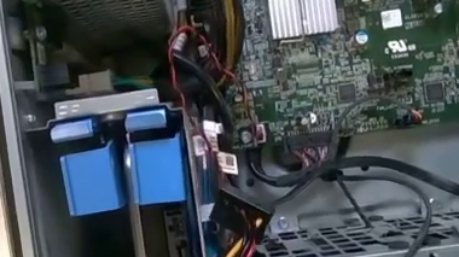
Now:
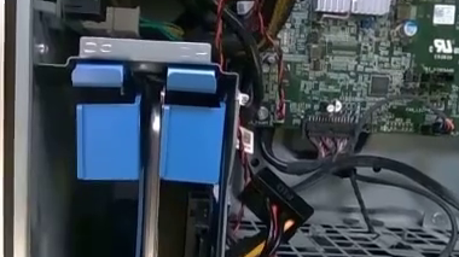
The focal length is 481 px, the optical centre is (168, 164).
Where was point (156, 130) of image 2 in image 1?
[129, 166]
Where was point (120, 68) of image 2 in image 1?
[89, 121]
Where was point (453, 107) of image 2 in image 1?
[421, 99]
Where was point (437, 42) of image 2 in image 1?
[391, 44]
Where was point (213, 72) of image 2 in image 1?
[162, 111]
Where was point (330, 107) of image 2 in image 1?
[304, 121]
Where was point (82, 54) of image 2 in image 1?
[58, 117]
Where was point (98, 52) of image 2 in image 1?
[69, 112]
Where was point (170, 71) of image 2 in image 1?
[129, 116]
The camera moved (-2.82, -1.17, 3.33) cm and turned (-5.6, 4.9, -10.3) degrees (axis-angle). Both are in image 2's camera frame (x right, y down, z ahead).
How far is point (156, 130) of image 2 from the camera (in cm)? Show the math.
In image 1: (129, 166)
Lens distortion: small
Without the rotation = (129, 166) rotated by (5.6, -4.9, 10.3) degrees = (92, 108)
Shift in x = 92 - 156 = -64 px
Pixels from centre = 92 - 168 = -76 px
Depth = (focal length × move right - pixels from centre × move ahead) / shift = (481 × (-2.82) - (-76) × 3.33) / (-64) = (-1356.42 - (-253.08)) / (-64) = -1103.34 / (-64) = 17.2 cm
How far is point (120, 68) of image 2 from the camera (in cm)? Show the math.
In image 1: (89, 121)
Lens distortion: small
Without the rotation = (89, 121) rotated by (5.6, -4.9, 10.3) degrees = (58, 54)
Shift in x = 58 - 120 = -62 px
Pixels from centre = 58 - 168 = -110 px
Depth = (focal length × move right - pixels from centre × move ahead) / shift = (481 × (-2.82) - (-110) × 3.33) / (-62) = (-1356.42 - (-366.3)) / (-62) = -990.12 / (-62) = 16.0 cm
